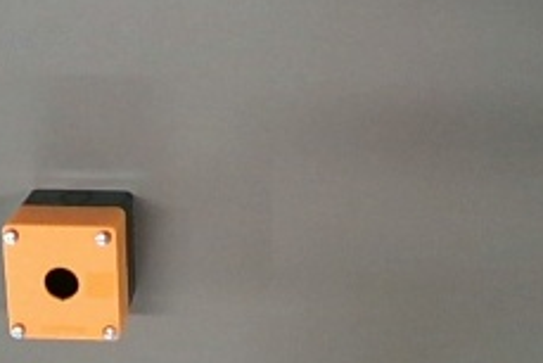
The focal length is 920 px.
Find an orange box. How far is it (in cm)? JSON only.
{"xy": [67, 245], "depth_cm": 56.6}
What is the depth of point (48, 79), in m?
0.605
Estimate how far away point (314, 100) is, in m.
0.597
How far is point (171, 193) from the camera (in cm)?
61.9
